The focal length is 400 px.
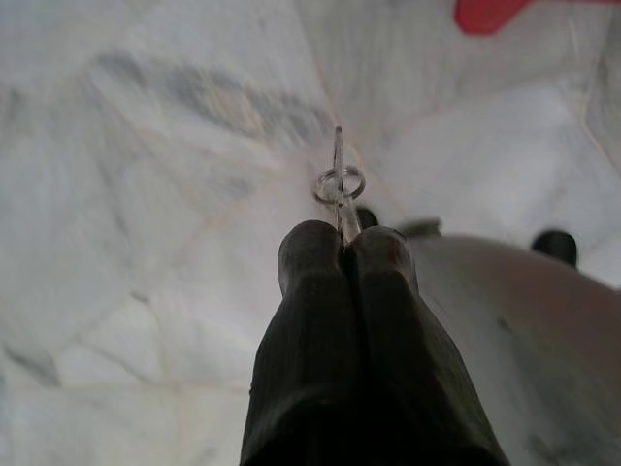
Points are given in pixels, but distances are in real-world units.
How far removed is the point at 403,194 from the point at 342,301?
21.67 inches

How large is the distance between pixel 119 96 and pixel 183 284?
315 millimetres

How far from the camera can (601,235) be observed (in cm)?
58.9

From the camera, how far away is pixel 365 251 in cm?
8.3

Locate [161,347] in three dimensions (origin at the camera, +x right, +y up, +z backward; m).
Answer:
(-0.260, -0.197, -0.670)

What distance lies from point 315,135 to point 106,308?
45.9cm

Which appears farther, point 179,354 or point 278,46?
point 179,354

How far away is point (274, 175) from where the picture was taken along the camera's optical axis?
61.0 centimetres

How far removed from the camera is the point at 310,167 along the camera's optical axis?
60.4 centimetres

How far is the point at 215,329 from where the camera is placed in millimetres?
655

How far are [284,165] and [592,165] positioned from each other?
0.46 m

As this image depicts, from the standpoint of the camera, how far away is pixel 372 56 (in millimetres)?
578

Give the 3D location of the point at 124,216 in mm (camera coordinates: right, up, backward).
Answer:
(-308, 25, -641)

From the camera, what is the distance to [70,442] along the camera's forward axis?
75.3cm

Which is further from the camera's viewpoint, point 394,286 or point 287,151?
point 287,151

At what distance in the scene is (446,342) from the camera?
2.51 inches

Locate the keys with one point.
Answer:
(340, 184)

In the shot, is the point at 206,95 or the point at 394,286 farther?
the point at 206,95
